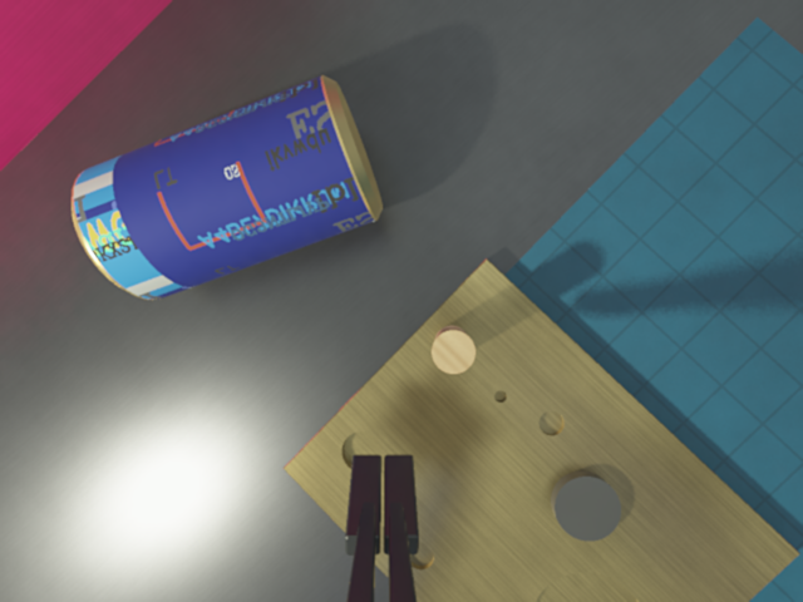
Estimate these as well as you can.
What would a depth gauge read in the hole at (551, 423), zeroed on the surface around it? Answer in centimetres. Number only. 0.3
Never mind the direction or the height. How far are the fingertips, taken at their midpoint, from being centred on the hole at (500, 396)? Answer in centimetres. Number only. 4.9
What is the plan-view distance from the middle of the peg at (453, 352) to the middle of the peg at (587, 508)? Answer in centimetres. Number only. 9.8
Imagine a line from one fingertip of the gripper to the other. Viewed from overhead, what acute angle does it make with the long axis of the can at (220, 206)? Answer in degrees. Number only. 19
